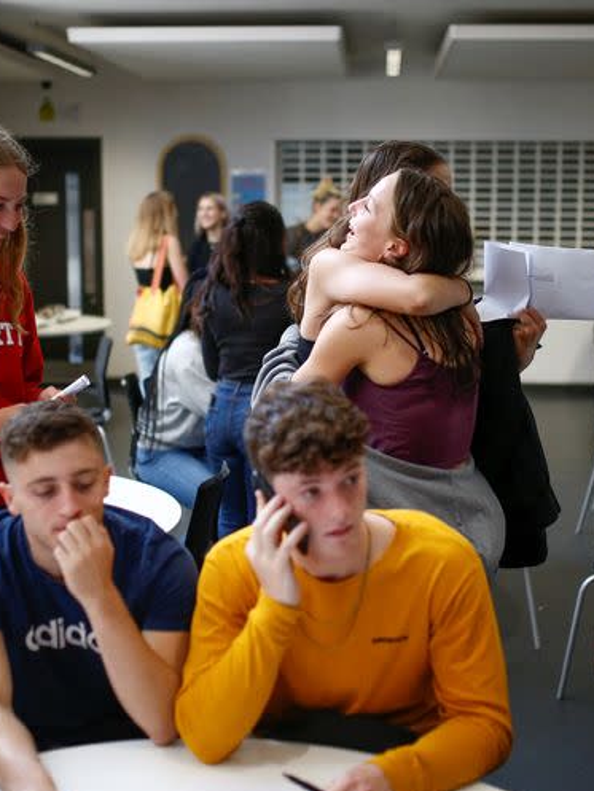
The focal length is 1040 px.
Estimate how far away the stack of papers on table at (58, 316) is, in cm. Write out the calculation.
Edges: (35, 319), (81, 312)
Physical size ≈ 35.3 cm
Size in pixels = √((81 - 35)² + (319 - 312)²) = 47 px
Distance = focal length × physical size / size in pixels = 1040 × 35.3 / 47 = 781.1 cm
